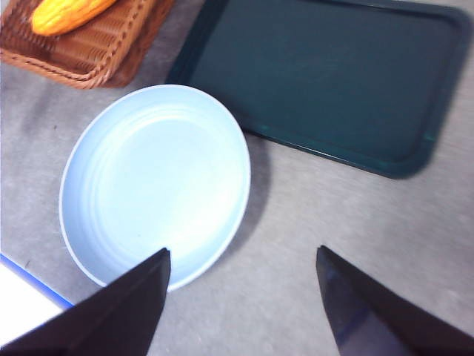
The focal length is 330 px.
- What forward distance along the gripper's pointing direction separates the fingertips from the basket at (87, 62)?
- 318 millimetres
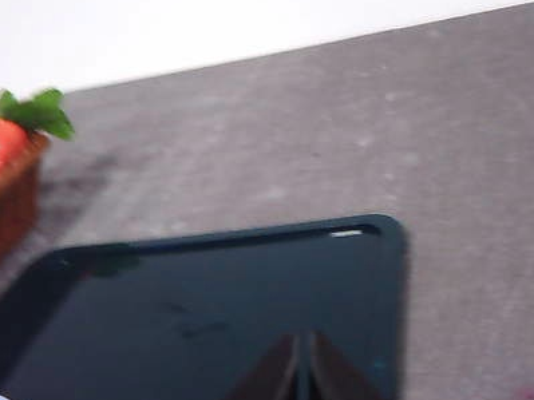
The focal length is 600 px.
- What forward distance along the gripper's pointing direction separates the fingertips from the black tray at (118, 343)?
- 187 millimetres
